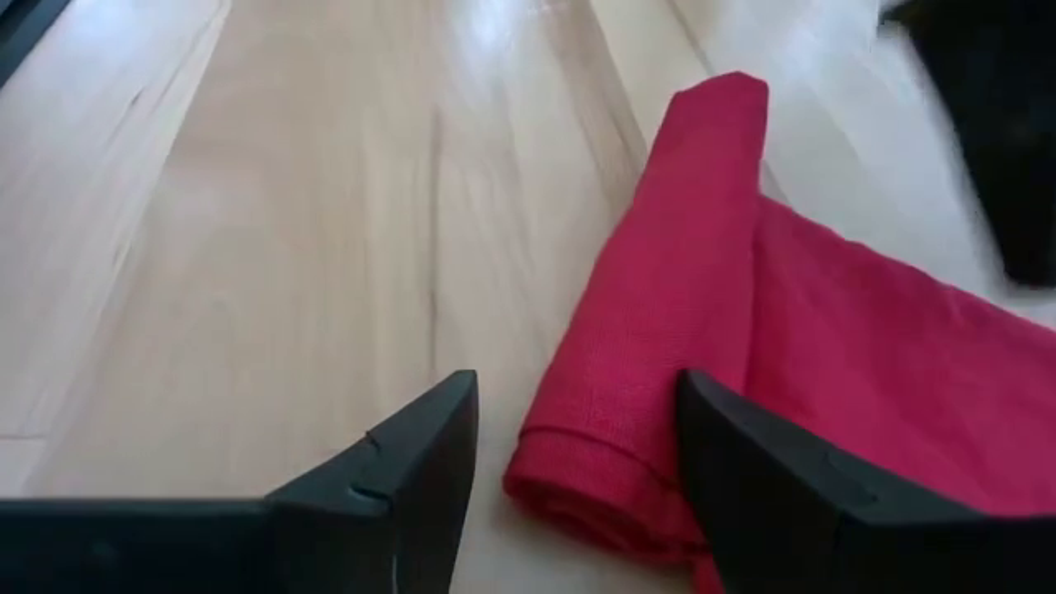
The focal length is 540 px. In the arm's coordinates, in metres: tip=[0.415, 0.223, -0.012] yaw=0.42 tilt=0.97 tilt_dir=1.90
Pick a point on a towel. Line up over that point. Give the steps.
Towel: pixel (660, 363)
Going straight down, the gripper lands at: (582, 388)
Offset right in the image: about 0.014 m
Offset up in the image: about 0.002 m
Image right, in the arm's axes = (cos(yaw), sin(yaw)) = (cos(0.42), sin(0.42)) = (0.913, 0.408)
Image up, in the arm's axes = (-sin(yaw), cos(yaw)) = (-0.408, 0.913)
Move = offset right * image right + offset up * image up = 0.014 * (0.913, 0.408) + 0.002 * (-0.408, 0.913) = (0.012, 0.008) m
Target = tip + move = (0.415, 0.223) + (0.012, 0.008) = (0.427, 0.231) m
Distance to move = sqrt(0.012^2 + 0.008^2) = 0.014 m
Already lined up (within 0.02 m)? 0.014 < 0.02, so yes
